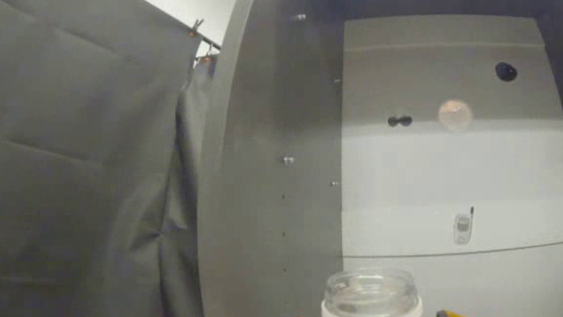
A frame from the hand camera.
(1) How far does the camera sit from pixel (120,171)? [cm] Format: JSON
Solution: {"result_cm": 89.5}
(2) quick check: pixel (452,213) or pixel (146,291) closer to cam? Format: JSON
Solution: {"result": "pixel (452,213)"}
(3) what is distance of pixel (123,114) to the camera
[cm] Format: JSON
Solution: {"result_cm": 94.1}
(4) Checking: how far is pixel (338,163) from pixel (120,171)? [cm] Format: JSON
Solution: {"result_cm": 75.6}
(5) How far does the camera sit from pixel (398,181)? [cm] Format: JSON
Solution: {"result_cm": 41.7}
